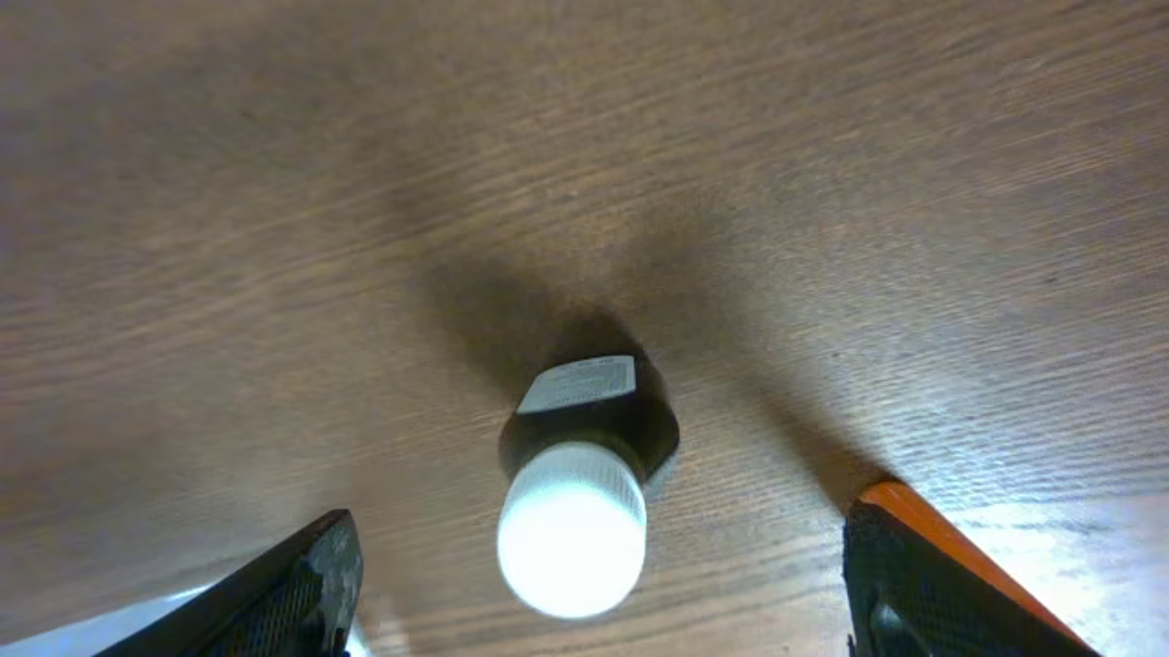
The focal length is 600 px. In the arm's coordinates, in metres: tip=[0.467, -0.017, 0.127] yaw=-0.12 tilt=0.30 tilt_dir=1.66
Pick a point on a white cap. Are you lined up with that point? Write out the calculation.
White cap: pixel (574, 508)
Where the gripper would land: (586, 488)
Offset right in the picture: about -0.003 m
Offset up in the picture: about -0.003 m
Picture right, in the arm's axes = (cos(yaw), sin(yaw)) = (cos(-0.12), sin(-0.12)) = (0.993, -0.120)
Picture up, in the arm's axes = (-sin(yaw), cos(yaw)) = (0.120, 0.993)
Move = offset right * picture right + offset up * picture up = -0.003 * (0.993, -0.120) + (-0.003) * (0.120, 0.993) = (-0.003, -0.003) m
New position = tip + move = (0.467, -0.017) + (-0.003, -0.003) = (0.464, -0.020) m
Distance to move = sqrt((-0.003)^2 + (-0.003)^2) = 0.004 m
Lined up (within 0.02 m)? 0.004 < 0.02, so yes
